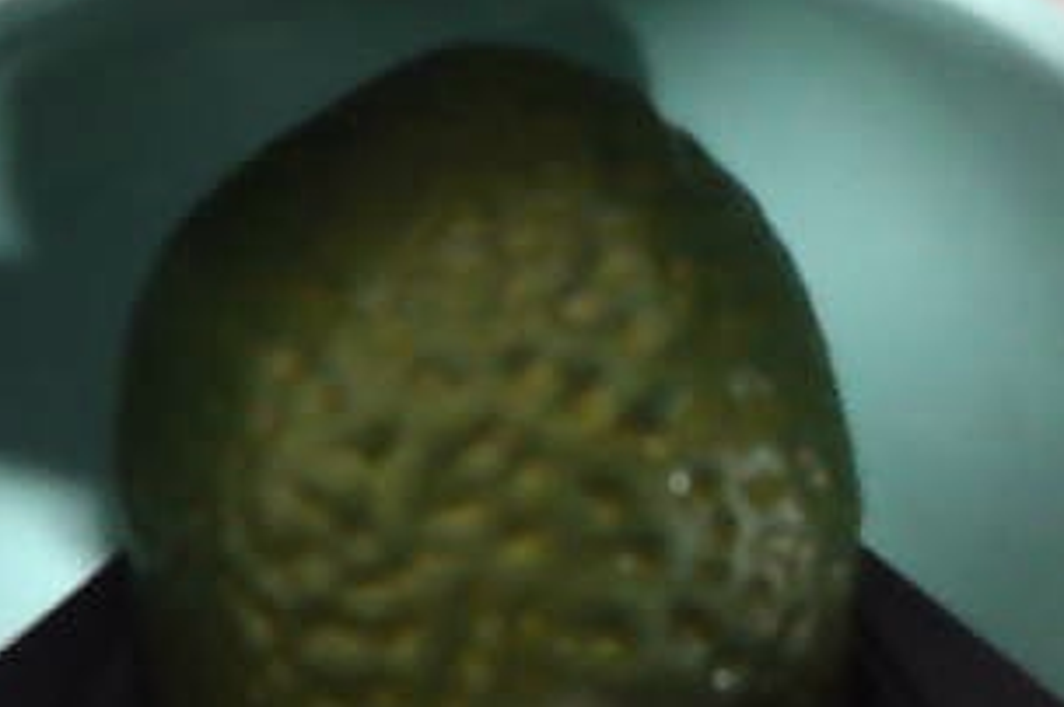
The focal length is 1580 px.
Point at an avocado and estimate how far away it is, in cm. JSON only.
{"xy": [488, 484], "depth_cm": 8.4}
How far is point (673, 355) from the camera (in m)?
0.087
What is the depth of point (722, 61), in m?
0.124
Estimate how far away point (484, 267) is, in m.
0.088
